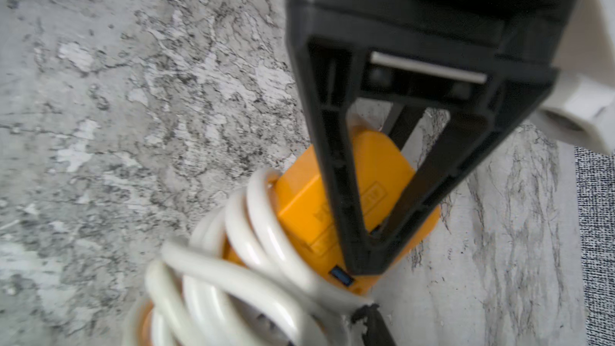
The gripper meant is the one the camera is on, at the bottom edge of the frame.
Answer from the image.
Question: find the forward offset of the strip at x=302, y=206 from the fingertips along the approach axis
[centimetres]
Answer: 0.9 centimeters.

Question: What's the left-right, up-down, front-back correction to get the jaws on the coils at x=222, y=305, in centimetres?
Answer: 3.7 centimeters left; 2.3 centimeters up; 0.9 centimeters back.

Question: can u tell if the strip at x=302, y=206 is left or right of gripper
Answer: Left.

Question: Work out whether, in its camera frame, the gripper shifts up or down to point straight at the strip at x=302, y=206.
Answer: Up.

